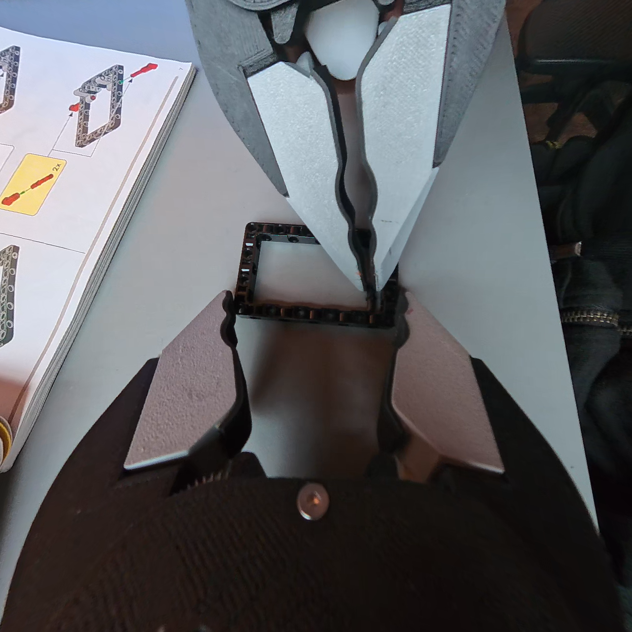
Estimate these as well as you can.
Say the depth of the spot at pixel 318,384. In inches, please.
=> 5.6
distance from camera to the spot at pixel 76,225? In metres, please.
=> 0.161
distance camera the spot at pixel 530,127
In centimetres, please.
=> 89.9
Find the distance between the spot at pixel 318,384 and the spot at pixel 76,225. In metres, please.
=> 0.174
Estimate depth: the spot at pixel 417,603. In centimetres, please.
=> 3.9
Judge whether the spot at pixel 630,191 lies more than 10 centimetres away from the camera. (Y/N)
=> Y
